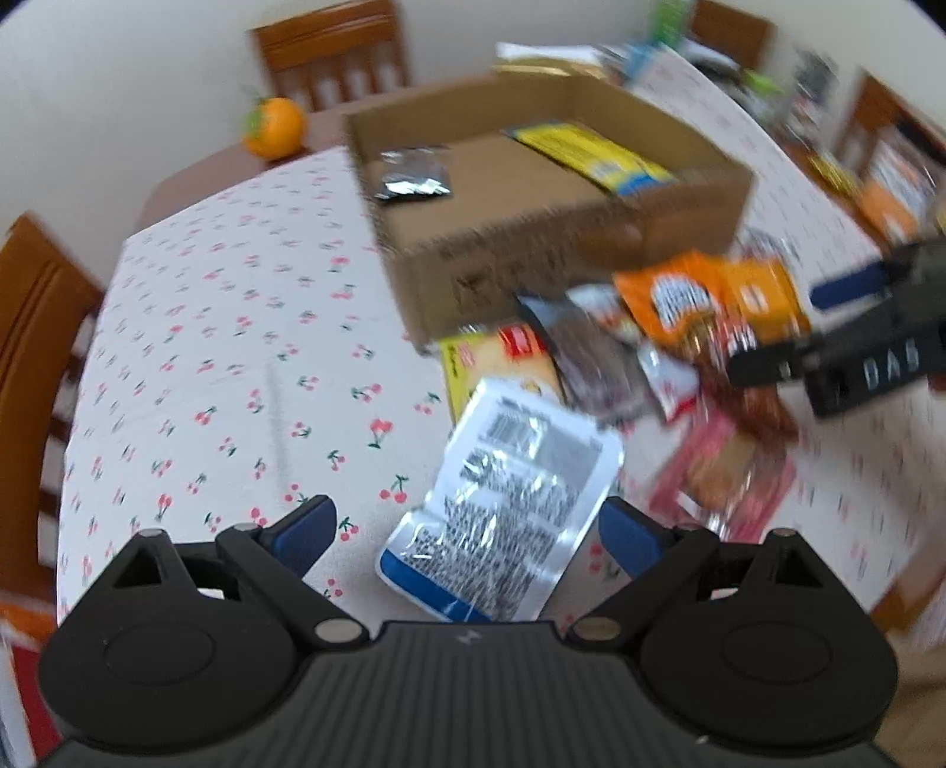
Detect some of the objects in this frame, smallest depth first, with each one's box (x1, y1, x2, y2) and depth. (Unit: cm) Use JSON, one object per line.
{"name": "pink snack packet", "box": [649, 403, 796, 544], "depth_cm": 17.9}
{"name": "white snack packet", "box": [376, 379, 624, 622], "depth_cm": 19.3}
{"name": "cardboard box", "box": [346, 74, 753, 349], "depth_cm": 19.9}
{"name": "gray plastic packet", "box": [515, 294, 655, 424], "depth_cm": 21.3}
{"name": "white snack packet", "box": [638, 341, 700, 424], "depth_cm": 21.4}
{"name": "orange snack bag", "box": [721, 259, 811, 344], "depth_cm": 22.9}
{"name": "yellow snack packet", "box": [439, 324, 563, 423], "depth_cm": 23.0}
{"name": "orange snack bag", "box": [613, 251, 728, 347], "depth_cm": 23.5}
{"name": "white snack packet", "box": [566, 284, 643, 345], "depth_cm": 23.9}
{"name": "yellow blue packet", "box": [506, 122, 674, 196], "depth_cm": 29.8}
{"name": "silver packet", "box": [375, 148, 452, 202], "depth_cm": 32.4}
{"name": "orange fruit", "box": [242, 97, 306, 161], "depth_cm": 40.1}
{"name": "wooden chair", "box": [253, 0, 410, 112], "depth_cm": 80.5}

